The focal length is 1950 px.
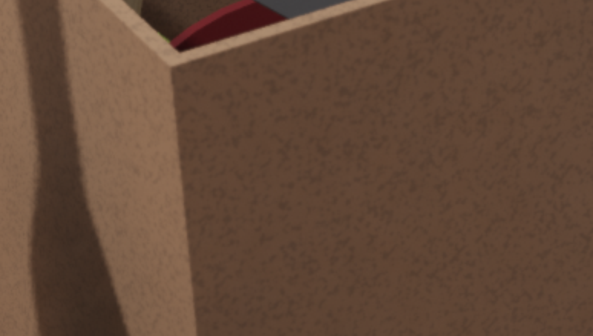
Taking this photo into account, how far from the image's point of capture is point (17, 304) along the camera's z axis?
2.010ft

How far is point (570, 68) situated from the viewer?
19.18 inches

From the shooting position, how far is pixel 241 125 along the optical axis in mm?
444

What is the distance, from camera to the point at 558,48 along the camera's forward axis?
482mm

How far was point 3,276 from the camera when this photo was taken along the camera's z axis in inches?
24.31

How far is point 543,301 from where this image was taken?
1.714 ft

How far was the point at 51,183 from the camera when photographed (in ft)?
1.763
